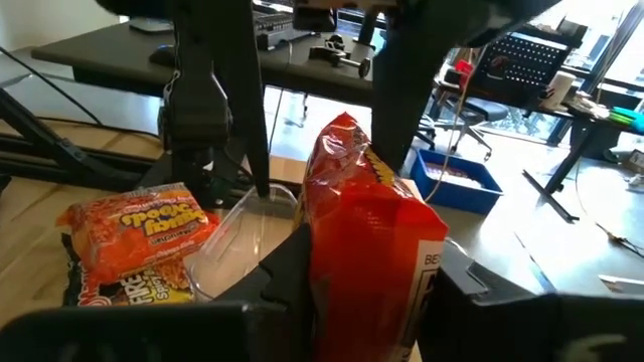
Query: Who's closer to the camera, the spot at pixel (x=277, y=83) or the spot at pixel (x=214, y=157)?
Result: The spot at pixel (x=214, y=157)
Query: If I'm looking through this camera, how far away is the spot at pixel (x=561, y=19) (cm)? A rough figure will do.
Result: Approx. 185 centimeters
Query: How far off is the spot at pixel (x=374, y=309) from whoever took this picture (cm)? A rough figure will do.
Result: Approx. 8 centimeters
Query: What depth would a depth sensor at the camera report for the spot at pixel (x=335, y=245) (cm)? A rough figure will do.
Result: Approx. 7 centimeters
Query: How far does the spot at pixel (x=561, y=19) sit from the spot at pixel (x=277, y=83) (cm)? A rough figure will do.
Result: Approx. 197 centimeters
